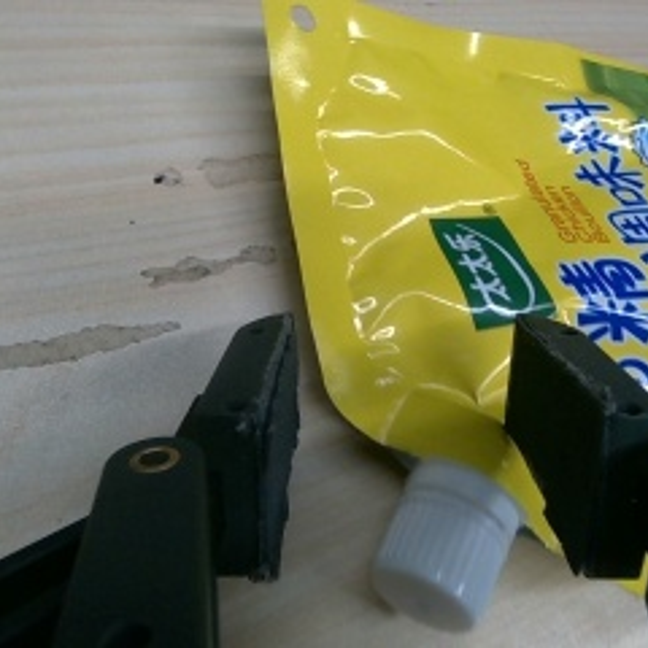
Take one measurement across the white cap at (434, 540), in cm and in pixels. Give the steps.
Physical size: about 1.9 cm
Edge pixels: (393, 523), (500, 568)
Apparent size = sqrt((500 - 393)^2 + (568 - 523)^2) = 116 px
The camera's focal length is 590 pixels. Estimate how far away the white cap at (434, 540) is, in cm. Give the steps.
Distance from the camera = focal length * physical size / apparent size = 590 * 1.9 / 116 = 9.7 cm
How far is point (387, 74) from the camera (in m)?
0.148
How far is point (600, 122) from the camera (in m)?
0.165
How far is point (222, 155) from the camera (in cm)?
14.5
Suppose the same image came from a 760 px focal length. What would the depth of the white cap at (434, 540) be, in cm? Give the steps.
Distance from the camera = focal length * physical size / apparent size = 760 * 1.9 / 116 = 12.4 cm
